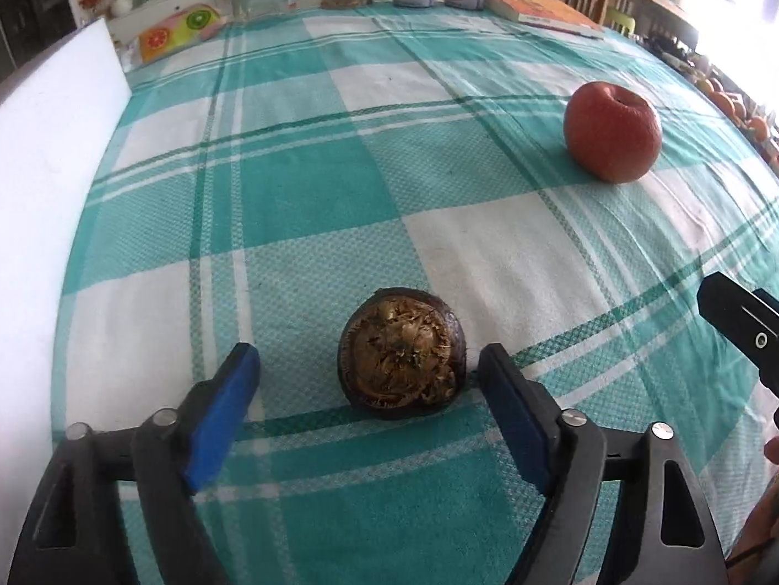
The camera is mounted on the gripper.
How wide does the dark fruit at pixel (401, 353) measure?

4.0 cm

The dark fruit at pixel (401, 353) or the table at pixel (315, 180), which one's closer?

the dark fruit

